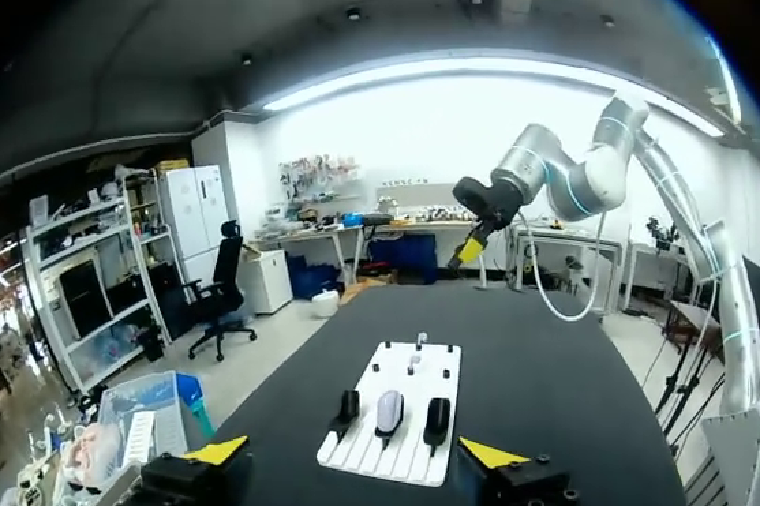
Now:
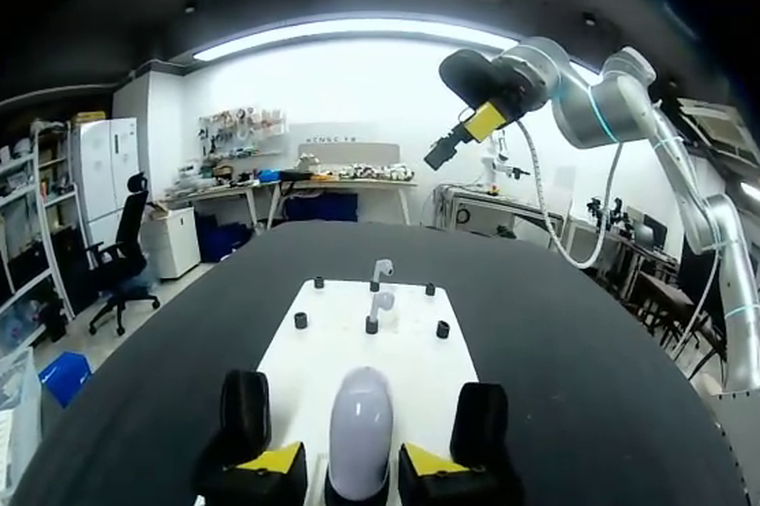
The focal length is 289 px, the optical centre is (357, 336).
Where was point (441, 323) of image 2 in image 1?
[445, 371]
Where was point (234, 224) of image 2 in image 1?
[322, 264]
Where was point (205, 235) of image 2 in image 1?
[296, 275]
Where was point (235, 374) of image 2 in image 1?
[346, 392]
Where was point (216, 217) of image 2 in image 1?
[305, 258]
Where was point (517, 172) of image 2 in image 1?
hidden
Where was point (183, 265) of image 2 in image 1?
[277, 301]
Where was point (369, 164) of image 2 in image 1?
[442, 205]
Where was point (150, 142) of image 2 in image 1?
[235, 187]
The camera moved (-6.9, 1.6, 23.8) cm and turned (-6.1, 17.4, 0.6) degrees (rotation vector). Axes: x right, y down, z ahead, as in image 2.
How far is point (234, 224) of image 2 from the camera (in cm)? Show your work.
In image 1: (322, 264)
Lens distortion: too large to triangulate
Depth ≈ 269.3 cm
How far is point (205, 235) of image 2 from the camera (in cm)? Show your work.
In image 1: (296, 275)
Lens distortion: too large to triangulate
Depth ≈ 251.8 cm
